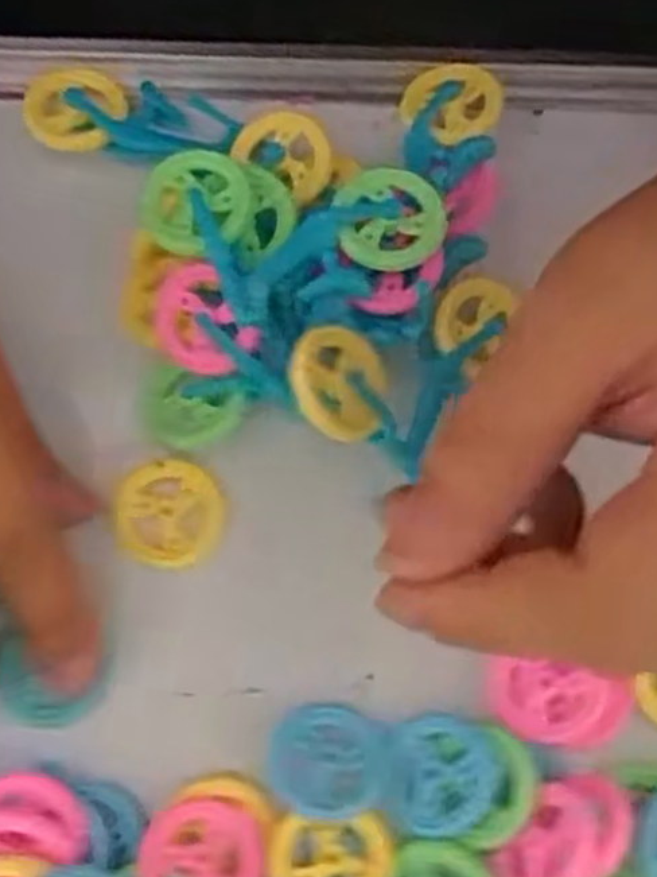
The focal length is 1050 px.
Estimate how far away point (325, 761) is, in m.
0.266
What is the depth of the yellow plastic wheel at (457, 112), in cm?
31.1
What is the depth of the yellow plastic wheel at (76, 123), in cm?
31.1
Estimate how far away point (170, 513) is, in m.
0.284
